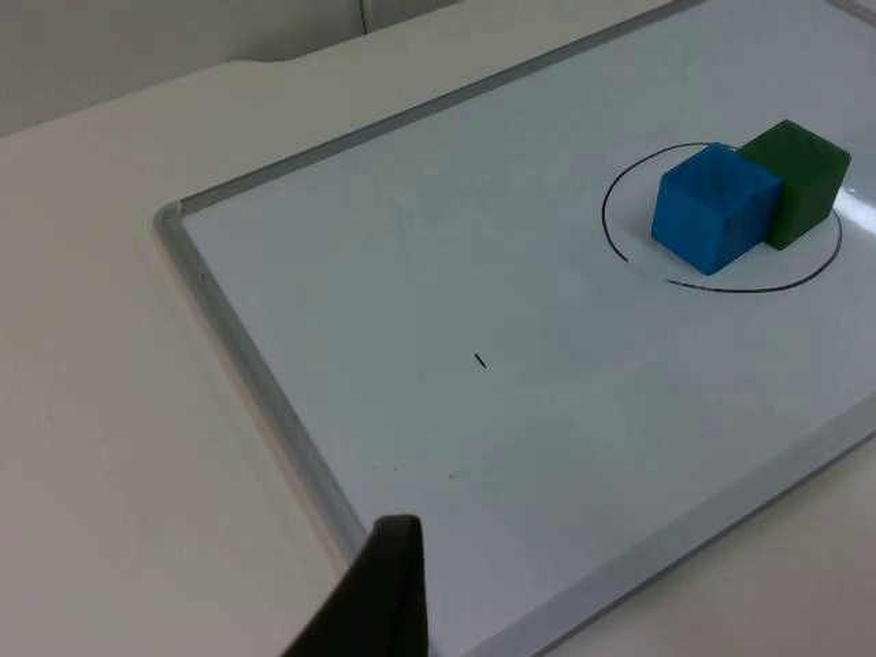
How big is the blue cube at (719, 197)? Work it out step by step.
Real size: about 6.7 cm
Endpoints: (683, 258), (743, 158)
Size in the image = sqrt((743 - 683)^2 + (258 - 158)^2) = 117 px
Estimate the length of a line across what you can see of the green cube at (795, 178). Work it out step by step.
Real size: about 6.5 cm
Endpoints: (767, 133), (821, 219)
Size in the image = sqrt((821 - 767)^2 + (219 - 133)^2) = 102 px
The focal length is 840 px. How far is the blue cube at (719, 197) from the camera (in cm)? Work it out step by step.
Depth = focal length * real size / size in the image = 840 * 6.7 / 117 = 48.1 cm
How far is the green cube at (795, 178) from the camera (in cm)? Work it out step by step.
Depth = focal length * real size / size in the image = 840 * 6.5 / 102 = 53.5 cm
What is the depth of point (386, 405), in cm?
47.1
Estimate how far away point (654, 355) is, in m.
0.483
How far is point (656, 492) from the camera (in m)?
0.426
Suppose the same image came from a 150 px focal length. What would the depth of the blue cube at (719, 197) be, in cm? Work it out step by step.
Depth = focal length * real size / size in the image = 150 * 6.7 / 117 = 8.6 cm
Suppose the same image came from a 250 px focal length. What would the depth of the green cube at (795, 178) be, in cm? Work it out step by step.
Depth = focal length * real size / size in the image = 250 * 6.5 / 102 = 15.9 cm
